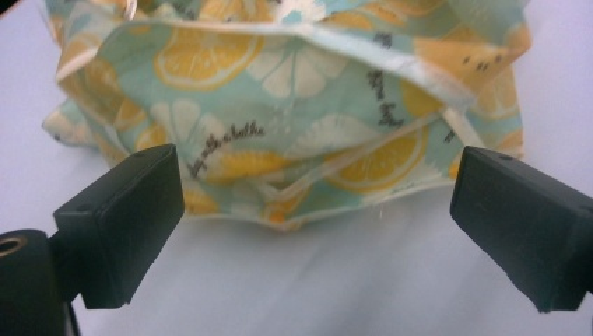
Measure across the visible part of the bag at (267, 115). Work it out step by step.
True size ≈ 25.6 cm
Edge pixels: (49, 115), (519, 115)
Size in pixels = 519 − 49 = 470 px
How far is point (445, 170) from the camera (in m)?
0.143
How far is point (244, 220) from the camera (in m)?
0.157
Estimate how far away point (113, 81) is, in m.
0.132
